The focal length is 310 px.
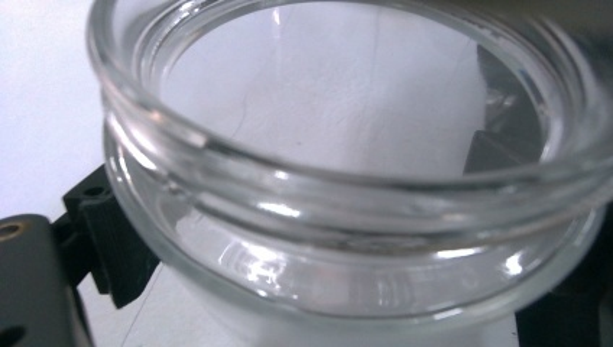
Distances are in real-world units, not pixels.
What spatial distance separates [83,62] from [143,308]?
0.221 metres

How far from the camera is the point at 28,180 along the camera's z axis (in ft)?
0.650

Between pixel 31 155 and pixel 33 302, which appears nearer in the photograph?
pixel 33 302

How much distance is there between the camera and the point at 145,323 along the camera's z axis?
0.522 ft

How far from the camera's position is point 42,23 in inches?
11.41

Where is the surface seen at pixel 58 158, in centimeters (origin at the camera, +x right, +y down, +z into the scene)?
(-16.7, -1.0, 20.9)

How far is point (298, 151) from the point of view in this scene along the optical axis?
21.9cm

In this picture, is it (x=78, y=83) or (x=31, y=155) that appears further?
(x=78, y=83)

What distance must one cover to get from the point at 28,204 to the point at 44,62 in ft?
0.465

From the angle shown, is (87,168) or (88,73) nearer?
(87,168)

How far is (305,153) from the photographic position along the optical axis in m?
0.217

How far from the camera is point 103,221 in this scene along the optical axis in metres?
0.067

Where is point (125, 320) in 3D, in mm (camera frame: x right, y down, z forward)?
(-93, 75, 159)

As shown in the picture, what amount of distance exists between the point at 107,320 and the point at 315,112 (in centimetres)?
18.0

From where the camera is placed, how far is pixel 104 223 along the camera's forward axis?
0.222ft

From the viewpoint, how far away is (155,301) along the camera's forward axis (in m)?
0.165

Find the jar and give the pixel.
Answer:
(347,210)
